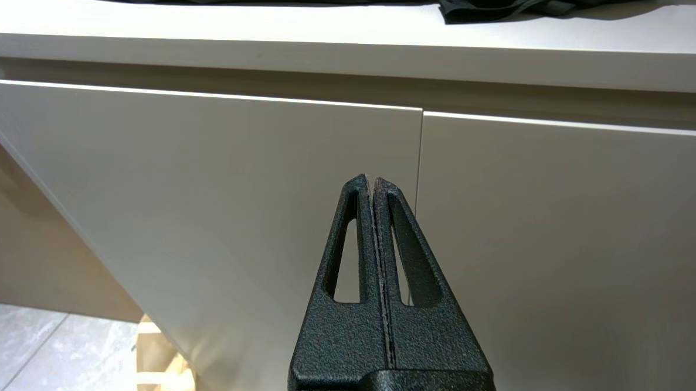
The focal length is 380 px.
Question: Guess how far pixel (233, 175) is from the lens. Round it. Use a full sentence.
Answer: Measured from the camera, pixel (233, 175) is 40 centimetres away.

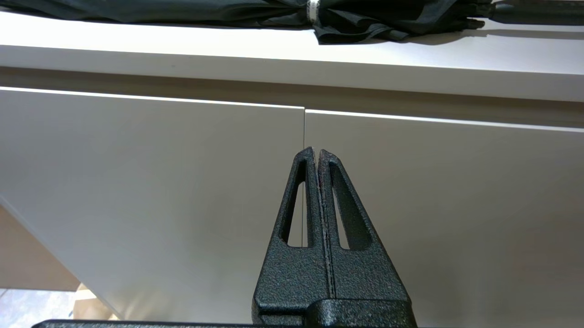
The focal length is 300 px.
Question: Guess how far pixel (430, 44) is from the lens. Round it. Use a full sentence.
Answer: Measured from the camera, pixel (430, 44) is 29 centimetres away.

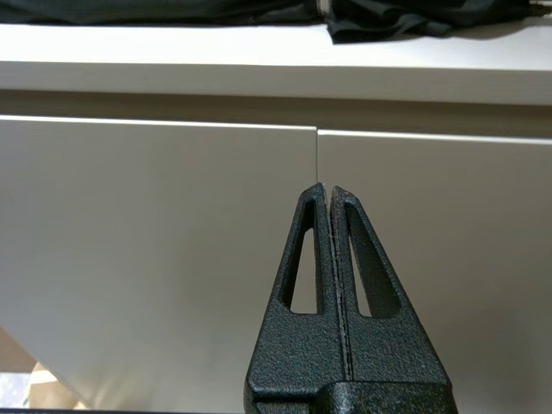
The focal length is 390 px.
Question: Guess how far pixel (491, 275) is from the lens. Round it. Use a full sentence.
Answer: Measured from the camera, pixel (491, 275) is 35 centimetres away.

